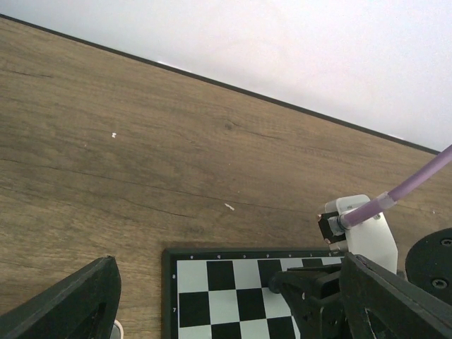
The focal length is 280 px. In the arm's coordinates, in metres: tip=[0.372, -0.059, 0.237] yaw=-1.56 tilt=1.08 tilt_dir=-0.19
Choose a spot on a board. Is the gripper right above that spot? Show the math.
Board: pixel (217, 296)
Going straight down, the gripper lands at: (149, 332)
Gap right in the picture ≈ 0.063 m
Gap up in the picture ≈ 0.034 m
Picture right, in the arm's axes = (cos(yaw), sin(yaw)) = (cos(-1.56), sin(-1.56)) = (0.011, -1.000)
Picture up, in the arm's axes = (-sin(yaw), cos(yaw)) = (1.000, 0.011)
Move = gap right × picture right + gap up × picture up = 0.063 × (0.011, -1.000) + 0.034 × (1.000, 0.011) = (0.035, -0.063) m
Target = tip + move = (0.372, -0.059) + (0.035, -0.063) = (0.407, -0.122) m
Length of the move = √(0.035² + (-0.063)²) = 0.072 m
Lined up (within 0.02 m)? 0.072 ≥ 0.02, so no
